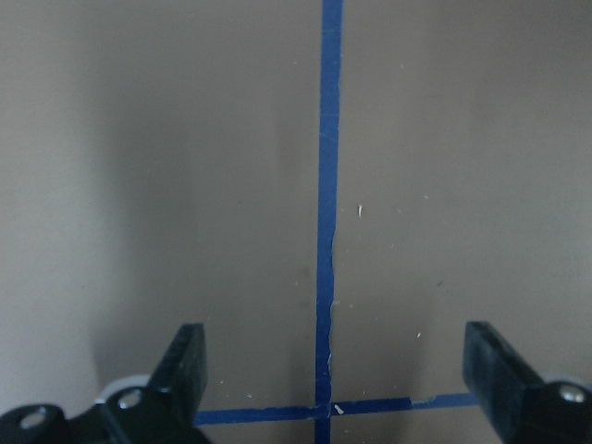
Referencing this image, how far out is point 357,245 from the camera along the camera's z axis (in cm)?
23.6

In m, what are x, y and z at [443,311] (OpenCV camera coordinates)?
(0.082, 0.053, 0.252)

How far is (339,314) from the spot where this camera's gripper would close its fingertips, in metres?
0.090

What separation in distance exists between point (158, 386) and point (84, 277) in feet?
0.475

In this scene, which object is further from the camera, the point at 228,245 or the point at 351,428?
the point at 351,428

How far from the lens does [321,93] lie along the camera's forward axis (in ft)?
0.694

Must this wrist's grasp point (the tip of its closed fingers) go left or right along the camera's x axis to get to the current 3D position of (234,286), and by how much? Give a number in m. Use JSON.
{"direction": "left", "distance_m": 0.049}

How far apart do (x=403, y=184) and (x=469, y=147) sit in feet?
0.127

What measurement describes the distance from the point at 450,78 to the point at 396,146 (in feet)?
0.138

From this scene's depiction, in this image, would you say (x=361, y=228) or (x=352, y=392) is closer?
(x=361, y=228)

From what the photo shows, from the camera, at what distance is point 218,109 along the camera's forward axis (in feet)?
0.689

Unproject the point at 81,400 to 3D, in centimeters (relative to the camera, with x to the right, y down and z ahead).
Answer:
(-12.9, 10.5, 25.0)

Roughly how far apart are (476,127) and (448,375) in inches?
5.86

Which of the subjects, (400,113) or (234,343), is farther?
(234,343)

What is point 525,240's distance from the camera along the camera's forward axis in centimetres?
24.3

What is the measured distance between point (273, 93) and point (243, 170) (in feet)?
0.133

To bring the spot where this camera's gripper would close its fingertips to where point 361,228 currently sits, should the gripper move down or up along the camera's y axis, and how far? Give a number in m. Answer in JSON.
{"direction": "up", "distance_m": 0.034}

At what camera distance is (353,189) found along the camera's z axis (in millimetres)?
227

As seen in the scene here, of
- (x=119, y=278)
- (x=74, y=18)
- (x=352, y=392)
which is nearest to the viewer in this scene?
(x=74, y=18)

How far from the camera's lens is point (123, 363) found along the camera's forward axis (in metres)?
0.245

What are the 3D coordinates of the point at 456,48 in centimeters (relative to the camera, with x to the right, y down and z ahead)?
(7.5, -8.4, 21.1)

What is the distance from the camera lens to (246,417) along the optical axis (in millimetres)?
261

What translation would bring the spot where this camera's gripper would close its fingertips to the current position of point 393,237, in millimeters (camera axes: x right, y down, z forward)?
(38, -30, 77)

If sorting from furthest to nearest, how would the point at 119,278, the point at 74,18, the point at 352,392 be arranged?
the point at 352,392 → the point at 119,278 → the point at 74,18

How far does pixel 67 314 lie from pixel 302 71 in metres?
0.179

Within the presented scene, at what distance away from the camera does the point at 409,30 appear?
0.677 ft

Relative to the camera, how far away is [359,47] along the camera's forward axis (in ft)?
0.679
